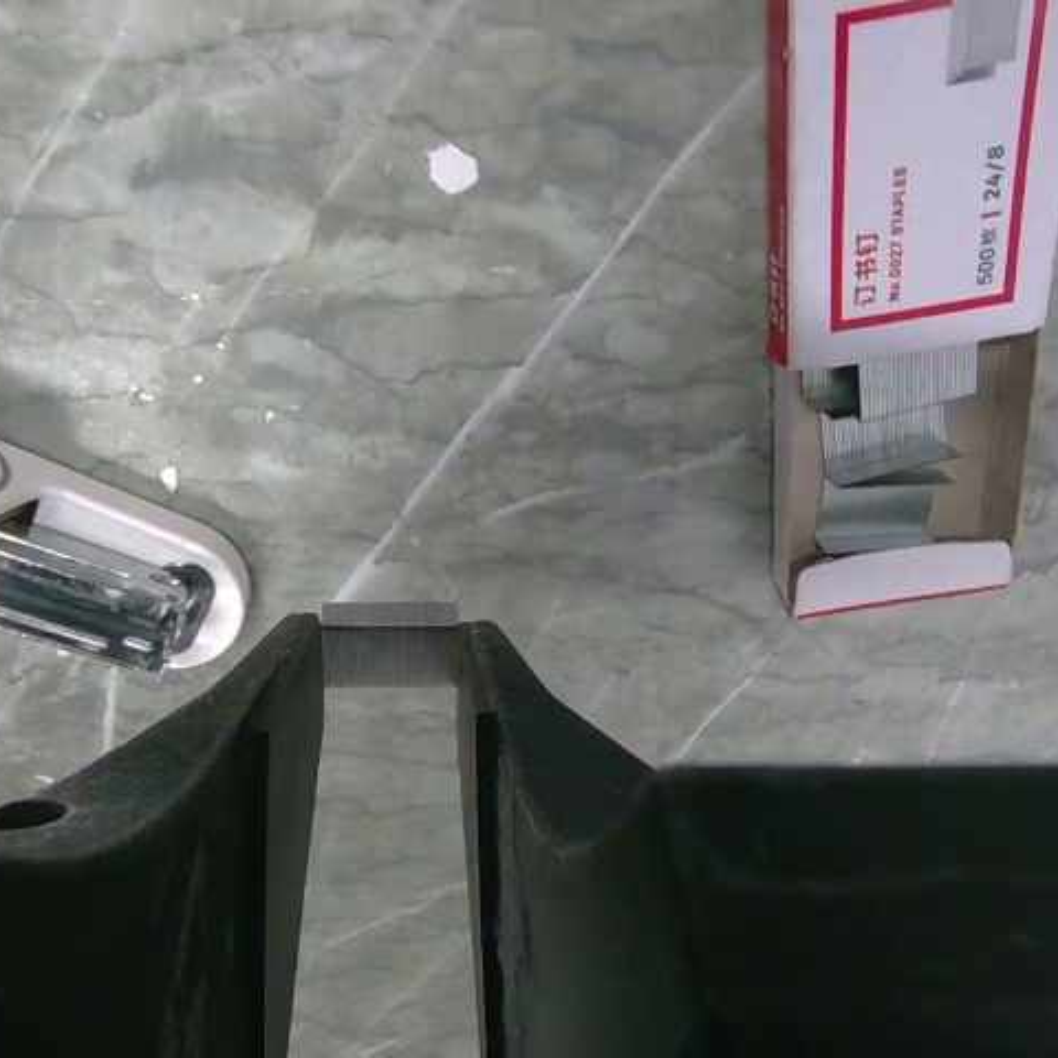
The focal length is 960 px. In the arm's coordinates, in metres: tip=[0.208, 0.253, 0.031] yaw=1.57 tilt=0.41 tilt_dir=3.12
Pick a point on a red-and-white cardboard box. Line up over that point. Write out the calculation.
Red-and-white cardboard box: pixel (920, 87)
Going straight down, the gripper lands at: (391, 627)
Gap right in the picture ≈ 0.072 m
Gap up in the picture ≈ 0.079 m
Picture right, in the arm's axes = (cos(yaw), sin(yaw)) = (cos(1.57), sin(1.57)) = (0.001, 1.000)
Picture up, in the arm's axes = (-sin(yaw), cos(yaw)) = (-1.000, 0.001)
Move = gap right · picture right + gap up · picture up = 0.072 · (0.001, 1.000) + 0.079 · (-1.000, 0.001) = (-0.079, 0.072) m
Target = tip + move = (0.208, 0.253) + (-0.079, 0.072) = (0.129, 0.325) m
Distance to move = √((-0.079)² + 0.072²) = 0.107 m
Already lined up (within 0.02 m)? 0.107 ≥ 0.02, so no
